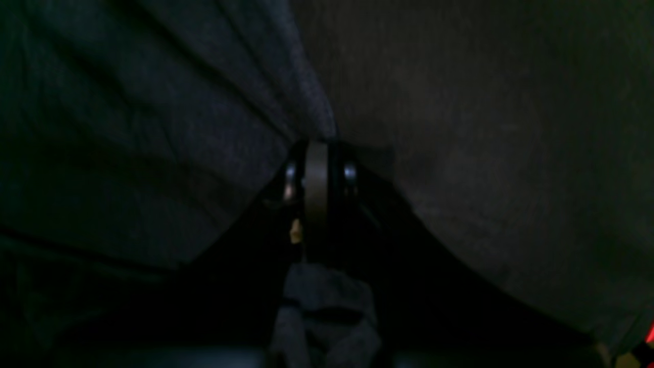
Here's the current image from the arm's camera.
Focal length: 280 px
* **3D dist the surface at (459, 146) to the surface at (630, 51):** 8.8 cm
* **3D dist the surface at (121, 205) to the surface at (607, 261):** 26.7 cm
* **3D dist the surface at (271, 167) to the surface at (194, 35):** 6.4 cm
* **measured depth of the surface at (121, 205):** 14.0 cm
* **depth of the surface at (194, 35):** 11.7 cm
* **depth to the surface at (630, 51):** 12.7 cm
